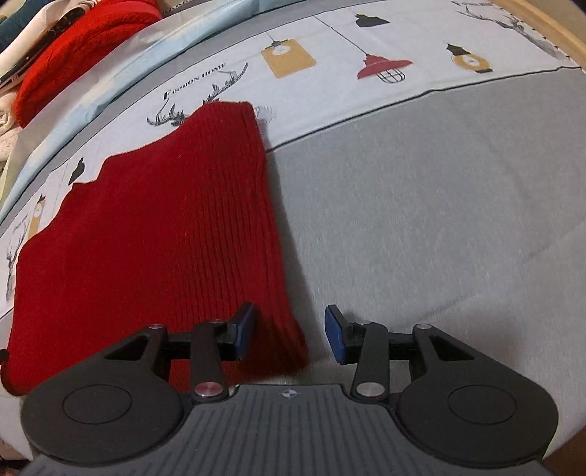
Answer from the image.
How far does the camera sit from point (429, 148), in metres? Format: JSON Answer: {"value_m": 0.217}
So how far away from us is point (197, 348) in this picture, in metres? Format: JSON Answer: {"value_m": 0.077}
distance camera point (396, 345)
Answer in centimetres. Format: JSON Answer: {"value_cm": 8.6}
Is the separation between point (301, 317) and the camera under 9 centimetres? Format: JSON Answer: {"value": false}
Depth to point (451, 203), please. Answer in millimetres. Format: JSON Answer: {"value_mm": 193}
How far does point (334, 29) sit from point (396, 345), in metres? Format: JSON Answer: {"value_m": 0.466}
